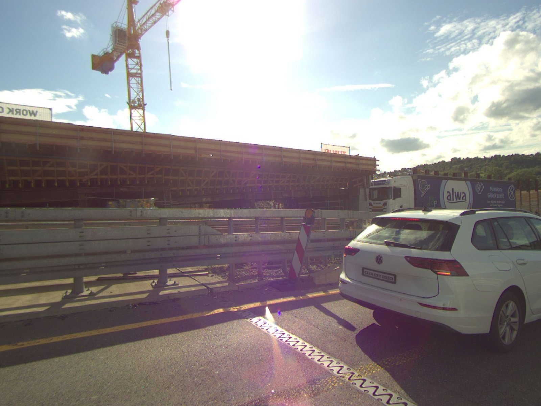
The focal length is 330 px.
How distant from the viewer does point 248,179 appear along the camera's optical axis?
30401 mm

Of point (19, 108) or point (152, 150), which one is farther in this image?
point (152, 150)

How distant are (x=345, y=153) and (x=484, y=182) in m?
12.6

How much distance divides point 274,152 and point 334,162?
6.67 meters

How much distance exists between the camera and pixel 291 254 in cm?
648

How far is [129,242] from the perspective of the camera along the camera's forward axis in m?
5.37

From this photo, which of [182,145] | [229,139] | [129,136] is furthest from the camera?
[229,139]

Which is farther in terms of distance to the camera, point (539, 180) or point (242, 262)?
point (539, 180)

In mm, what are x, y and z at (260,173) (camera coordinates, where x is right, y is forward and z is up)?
(-809, 28222, 2379)

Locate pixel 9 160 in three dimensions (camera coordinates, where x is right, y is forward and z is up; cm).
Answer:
(-1680, 2101, 259)

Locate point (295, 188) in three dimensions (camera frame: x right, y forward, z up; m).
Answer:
(2.33, 30.85, 1.24)

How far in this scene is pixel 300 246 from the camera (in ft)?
21.0

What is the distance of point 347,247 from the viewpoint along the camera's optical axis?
153 inches

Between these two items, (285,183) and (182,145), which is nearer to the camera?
(182,145)

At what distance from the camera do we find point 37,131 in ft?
58.5

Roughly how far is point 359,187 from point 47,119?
26.3 m

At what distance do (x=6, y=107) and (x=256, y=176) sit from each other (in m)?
17.0

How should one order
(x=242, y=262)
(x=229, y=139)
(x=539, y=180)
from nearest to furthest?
(x=242, y=262), (x=229, y=139), (x=539, y=180)

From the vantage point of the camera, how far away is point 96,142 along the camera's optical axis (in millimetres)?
19439

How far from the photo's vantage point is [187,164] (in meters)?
24.7

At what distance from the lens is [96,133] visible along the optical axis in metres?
19.6

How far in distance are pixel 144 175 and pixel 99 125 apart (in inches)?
179

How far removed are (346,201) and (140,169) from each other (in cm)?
1939
